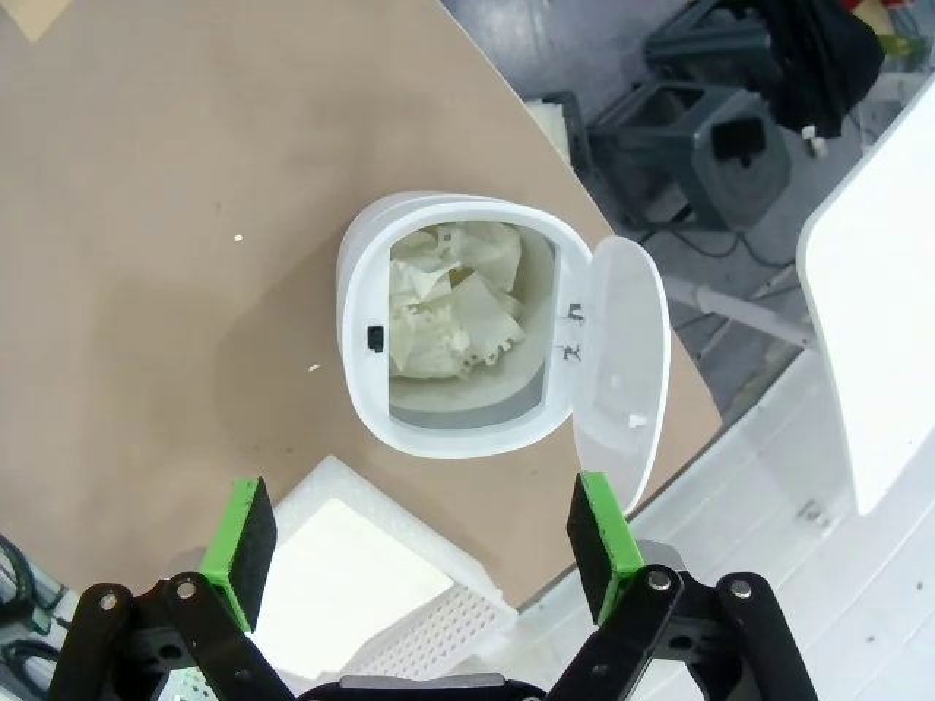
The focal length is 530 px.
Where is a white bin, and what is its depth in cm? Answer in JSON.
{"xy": [482, 409], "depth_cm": 32.3}
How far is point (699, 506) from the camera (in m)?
1.54
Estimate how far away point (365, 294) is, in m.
0.24
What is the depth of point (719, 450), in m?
1.64
